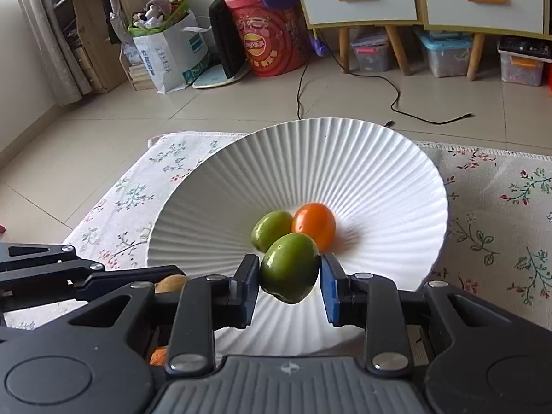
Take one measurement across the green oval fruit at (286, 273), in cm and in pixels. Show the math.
Real size ≈ 3.0 cm
Edge pixels: (275, 297), (306, 235)
Size in the image = √((306 - 275)² + (297 - 235)²) = 69 px
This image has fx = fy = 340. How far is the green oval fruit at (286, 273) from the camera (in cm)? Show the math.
Depth = focal length · real size / size in the image = 340 · 3.0 / 69 = 14.8 cm
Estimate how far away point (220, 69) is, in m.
1.483
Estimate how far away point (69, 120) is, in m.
1.739
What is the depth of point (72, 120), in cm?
171.8
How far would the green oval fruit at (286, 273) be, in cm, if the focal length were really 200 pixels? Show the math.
Depth = focal length · real size / size in the image = 200 · 3.0 / 69 = 8.7 cm
